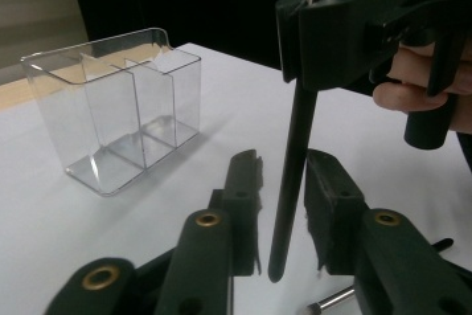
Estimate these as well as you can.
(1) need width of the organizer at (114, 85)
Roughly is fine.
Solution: 134 millimetres
